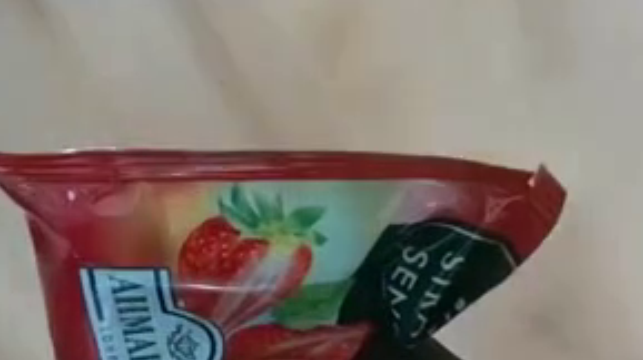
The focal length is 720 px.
the red tea packet seen at (219,321) z distance from camera: 9.6 centimeters
the spot at (112,41) z distance from camera: 14.4 centimeters
the spot at (450,132) z distance from camera: 16.1 centimeters
